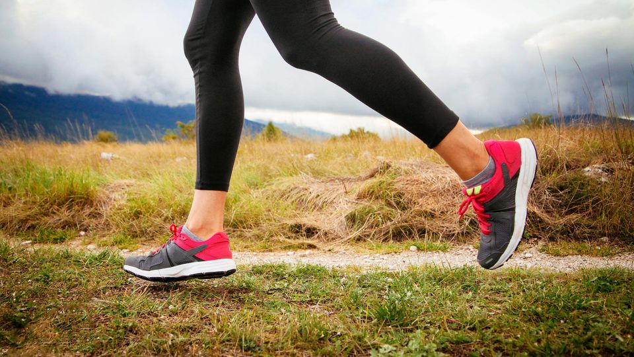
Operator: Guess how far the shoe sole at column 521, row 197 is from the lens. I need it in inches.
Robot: 36.7 inches
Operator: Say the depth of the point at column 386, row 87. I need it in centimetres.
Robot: 83.6 centimetres
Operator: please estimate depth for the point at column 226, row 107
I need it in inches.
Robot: 42.7 inches
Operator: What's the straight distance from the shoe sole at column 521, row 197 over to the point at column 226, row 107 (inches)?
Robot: 27.2 inches
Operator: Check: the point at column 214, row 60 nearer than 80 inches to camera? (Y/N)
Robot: Y
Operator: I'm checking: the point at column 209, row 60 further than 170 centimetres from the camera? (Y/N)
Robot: N
